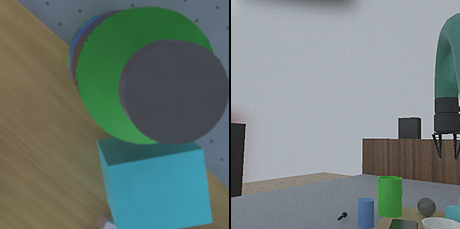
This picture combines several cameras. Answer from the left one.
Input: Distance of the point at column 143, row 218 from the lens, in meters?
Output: 0.25 m
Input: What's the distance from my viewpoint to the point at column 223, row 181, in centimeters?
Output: 32 cm
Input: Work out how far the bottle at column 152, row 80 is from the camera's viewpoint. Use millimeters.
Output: 151 mm
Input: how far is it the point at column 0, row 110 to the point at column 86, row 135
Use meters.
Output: 0.05 m
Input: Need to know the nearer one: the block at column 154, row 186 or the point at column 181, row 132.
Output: the point at column 181, row 132
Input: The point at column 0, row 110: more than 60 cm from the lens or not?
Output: nope
